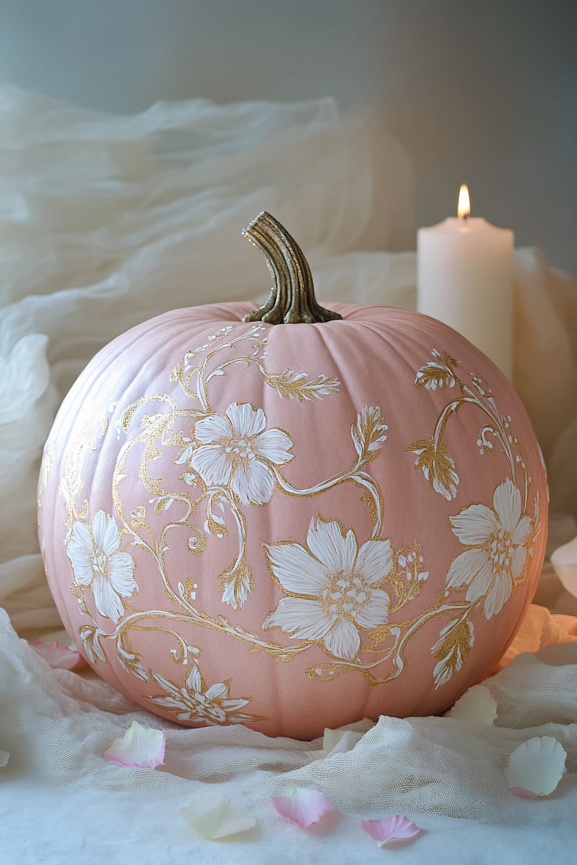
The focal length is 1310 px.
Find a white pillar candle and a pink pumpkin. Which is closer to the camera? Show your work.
White pillar candle: pixel (469, 281), depth ≈ 89.8 cm
Pink pumpkin: pixel (289, 512), depth ≈ 62.1 cm
Compare the depths: 62.1 < 89.8
Closer to the camera: pink pumpkin
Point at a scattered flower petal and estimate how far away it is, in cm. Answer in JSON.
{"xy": [216, 816], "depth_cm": 59.5}
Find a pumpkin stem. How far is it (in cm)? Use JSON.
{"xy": [285, 277], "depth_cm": 72.1}
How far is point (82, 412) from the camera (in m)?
0.684
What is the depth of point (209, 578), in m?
0.627
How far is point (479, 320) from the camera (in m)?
0.905
